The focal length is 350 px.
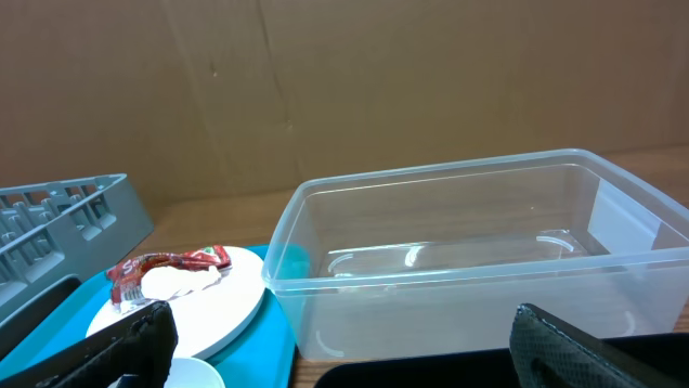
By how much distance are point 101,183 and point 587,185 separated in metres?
0.691

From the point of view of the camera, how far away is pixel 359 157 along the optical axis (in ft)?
2.030

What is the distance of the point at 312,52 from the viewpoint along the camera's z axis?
543 mm

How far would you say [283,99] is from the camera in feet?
1.904

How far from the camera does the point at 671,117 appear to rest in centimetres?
54.6

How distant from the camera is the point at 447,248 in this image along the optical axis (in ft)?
1.368

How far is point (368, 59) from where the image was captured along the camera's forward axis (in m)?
0.541

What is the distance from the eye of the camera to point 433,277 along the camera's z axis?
238 mm

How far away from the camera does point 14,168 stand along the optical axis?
2.262 ft

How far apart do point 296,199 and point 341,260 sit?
103mm

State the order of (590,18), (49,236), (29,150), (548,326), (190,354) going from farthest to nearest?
(29,150)
(590,18)
(49,236)
(190,354)
(548,326)

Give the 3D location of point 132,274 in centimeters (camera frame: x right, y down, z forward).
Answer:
(-23.7, 9.0, 38.8)

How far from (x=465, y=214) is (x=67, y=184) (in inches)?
25.06

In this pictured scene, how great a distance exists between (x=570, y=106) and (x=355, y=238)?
408 mm

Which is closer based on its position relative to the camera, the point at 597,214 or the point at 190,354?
the point at 190,354

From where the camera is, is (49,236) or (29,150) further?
(29,150)

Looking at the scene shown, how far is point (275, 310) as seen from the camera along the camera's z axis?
36.8 cm

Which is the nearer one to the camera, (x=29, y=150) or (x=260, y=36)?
(x=260, y=36)

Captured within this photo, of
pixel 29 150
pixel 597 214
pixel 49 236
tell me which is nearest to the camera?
pixel 597 214

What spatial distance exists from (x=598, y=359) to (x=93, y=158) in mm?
802

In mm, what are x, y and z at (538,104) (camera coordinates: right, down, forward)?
(306, -141, 553)

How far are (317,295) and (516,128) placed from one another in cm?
47.2

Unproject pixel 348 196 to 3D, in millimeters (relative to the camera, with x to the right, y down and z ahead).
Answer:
(4, 3, 410)
